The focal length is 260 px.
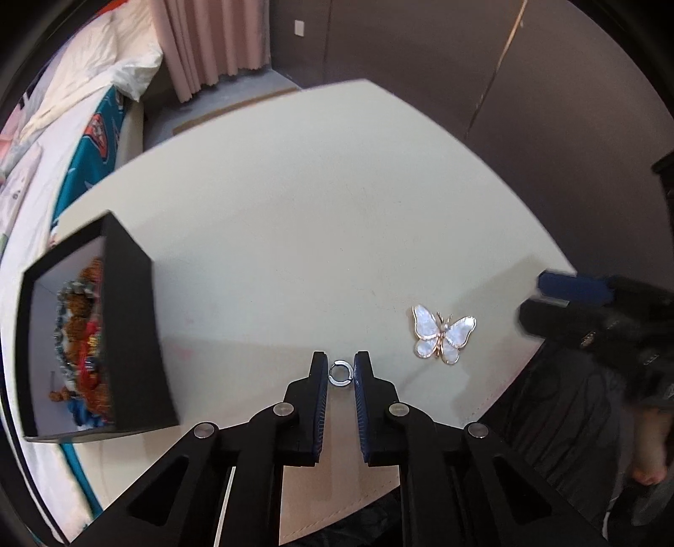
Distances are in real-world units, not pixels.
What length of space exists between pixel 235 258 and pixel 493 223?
20.2 cm

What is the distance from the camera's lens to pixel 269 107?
0.230 metres

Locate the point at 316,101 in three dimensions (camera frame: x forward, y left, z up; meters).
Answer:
(0.238, 0.025, 0.219)

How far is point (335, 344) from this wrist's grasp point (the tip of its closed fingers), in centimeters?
1.1

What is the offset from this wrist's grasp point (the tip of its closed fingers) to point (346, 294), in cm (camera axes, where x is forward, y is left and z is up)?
(2.1, -0.5, 3.4)

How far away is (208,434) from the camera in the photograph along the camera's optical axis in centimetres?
6.3

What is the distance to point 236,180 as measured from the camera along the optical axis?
18.2 centimetres

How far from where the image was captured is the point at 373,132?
0.217m

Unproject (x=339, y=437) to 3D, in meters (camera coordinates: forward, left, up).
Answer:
(0.119, 0.000, -0.075)

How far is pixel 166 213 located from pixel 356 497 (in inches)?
9.19

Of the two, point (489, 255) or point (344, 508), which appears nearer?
point (344, 508)

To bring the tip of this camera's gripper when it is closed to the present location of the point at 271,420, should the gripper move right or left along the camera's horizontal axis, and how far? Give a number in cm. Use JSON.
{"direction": "left", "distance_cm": 2.1}

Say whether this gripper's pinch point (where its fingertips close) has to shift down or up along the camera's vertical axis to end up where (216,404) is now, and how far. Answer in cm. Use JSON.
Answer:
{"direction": "down", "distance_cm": 2.7}

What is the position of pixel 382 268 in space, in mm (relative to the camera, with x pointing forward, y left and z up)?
(160, -28, 15)

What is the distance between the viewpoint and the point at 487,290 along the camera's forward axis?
160 mm

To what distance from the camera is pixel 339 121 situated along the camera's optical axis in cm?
22.2

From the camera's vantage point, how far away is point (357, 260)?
16.1cm

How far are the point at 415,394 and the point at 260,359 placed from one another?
0.087 metres

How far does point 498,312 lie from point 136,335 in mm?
221

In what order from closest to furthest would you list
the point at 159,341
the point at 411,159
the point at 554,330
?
the point at 554,330
the point at 159,341
the point at 411,159

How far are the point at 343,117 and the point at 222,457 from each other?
289mm

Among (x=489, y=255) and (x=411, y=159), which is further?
(x=411, y=159)

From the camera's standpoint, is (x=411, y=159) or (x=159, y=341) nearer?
(x=159, y=341)

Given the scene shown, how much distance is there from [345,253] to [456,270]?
0.077 metres

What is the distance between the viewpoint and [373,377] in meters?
0.100

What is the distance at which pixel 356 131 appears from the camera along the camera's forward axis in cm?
21.6

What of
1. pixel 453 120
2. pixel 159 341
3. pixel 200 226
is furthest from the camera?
pixel 453 120
